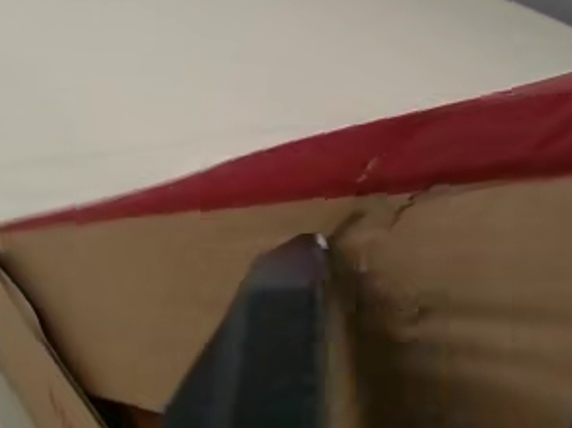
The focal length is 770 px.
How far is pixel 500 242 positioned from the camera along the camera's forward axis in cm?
7.4

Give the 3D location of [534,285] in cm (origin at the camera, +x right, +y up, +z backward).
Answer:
(2.3, -0.7, -6.9)

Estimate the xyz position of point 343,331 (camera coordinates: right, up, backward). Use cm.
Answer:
(0.7, -1.4, -9.1)

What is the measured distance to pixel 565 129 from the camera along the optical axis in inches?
2.92

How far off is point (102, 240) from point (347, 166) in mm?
65

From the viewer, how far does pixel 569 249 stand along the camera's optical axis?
6.8 centimetres

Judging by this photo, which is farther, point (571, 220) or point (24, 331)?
point (24, 331)

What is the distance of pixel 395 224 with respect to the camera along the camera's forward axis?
8.6 centimetres

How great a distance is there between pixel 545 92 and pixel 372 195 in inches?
0.92

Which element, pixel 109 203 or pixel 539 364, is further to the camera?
pixel 109 203

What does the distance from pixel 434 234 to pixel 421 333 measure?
1.0 centimetres

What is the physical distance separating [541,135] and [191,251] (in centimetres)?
6.5

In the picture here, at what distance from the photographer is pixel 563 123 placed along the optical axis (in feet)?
0.246

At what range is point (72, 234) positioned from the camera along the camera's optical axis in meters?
0.157

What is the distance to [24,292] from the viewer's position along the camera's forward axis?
0.183m

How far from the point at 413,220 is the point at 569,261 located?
0.81 inches

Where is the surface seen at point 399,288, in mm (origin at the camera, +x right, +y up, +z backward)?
(12, -8, -82)

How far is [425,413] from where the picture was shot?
0.263ft

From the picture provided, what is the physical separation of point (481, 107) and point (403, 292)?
0.079ft

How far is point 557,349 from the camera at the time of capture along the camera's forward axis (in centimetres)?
6.7

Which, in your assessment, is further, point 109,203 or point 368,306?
point 109,203
